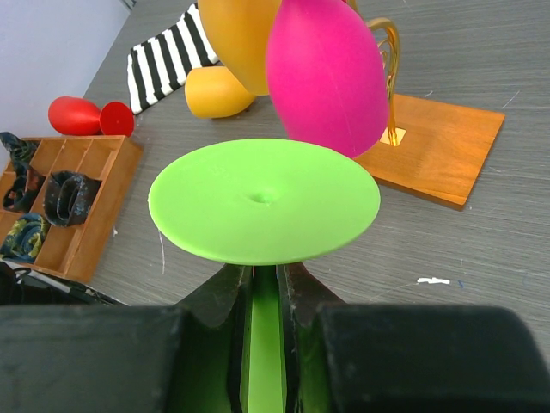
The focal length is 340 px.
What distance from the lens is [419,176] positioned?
387 millimetres

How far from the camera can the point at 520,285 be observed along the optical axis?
12.86 inches

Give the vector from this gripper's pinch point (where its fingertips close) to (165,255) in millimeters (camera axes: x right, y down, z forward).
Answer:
(-160, 52, 370)

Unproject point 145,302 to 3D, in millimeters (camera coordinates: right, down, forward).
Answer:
(-186, 137, 500)

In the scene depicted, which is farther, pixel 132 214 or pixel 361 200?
pixel 132 214

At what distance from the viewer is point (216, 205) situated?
106mm

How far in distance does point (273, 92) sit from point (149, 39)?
706 mm

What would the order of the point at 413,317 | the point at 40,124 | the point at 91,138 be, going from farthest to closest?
the point at 40,124 > the point at 91,138 > the point at 413,317

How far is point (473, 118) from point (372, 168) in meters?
0.126

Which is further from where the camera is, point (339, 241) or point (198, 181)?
point (198, 181)

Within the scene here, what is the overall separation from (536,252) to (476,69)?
0.802 feet

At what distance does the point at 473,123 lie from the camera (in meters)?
0.384

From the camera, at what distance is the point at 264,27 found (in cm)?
27.6

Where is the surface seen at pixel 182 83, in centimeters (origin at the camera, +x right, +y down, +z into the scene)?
(-17.2, -24.9, 65.8)

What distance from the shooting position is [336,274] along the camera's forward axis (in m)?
0.403

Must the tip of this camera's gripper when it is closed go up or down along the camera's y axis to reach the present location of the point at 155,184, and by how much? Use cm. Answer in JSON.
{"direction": "up", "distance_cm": 2.6}

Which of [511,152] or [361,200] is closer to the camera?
[361,200]

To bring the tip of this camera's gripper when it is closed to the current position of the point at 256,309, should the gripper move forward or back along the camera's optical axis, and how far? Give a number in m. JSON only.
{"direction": "back", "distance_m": 0.032}

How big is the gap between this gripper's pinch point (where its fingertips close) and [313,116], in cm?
10.7

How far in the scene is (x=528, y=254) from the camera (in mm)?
334

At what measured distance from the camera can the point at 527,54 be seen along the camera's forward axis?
0.410m

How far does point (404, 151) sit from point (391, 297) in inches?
6.82

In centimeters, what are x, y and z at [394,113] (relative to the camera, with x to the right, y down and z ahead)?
(15.9, -12.4, 43.0)

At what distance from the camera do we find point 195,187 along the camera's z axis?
113 mm

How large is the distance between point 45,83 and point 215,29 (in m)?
0.707

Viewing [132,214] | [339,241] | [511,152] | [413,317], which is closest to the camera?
[413,317]

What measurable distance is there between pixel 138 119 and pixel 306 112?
0.563 metres
